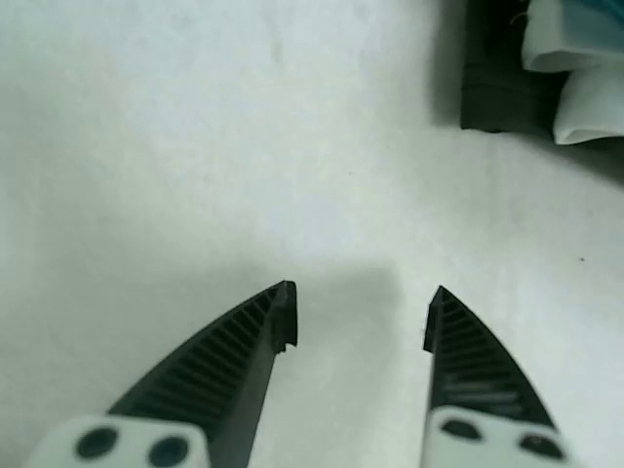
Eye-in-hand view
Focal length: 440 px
> Roughly how far is the spot at 357,269 from the black fabric located at 502,88 in the actual scene? Answer in cm. Format: JSON
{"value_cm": 6.8}
> Please report the distance between the lens and the black fabric located at 502,88. Answer in cm. Format: JSON
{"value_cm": 12.8}
> What distance is the spot at 252,194 from the camera at? Answer in cm. Format: JSON
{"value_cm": 13.7}
> how far apart the spot at 252,194 and the spot at 340,144
Answer in cm. Format: JSON
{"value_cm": 3.2}
> For this image, is the spot at 352,77 less than 10 cm away from the camera? Format: JSON
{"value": false}
> Estimate how far from the lens the spot at 357,269 is. Answer in cm. Format: JSON
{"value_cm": 13.7}
> Find the distance between the spot at 315,181 and the camera. Answer in cm. Format: JSON
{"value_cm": 13.9}
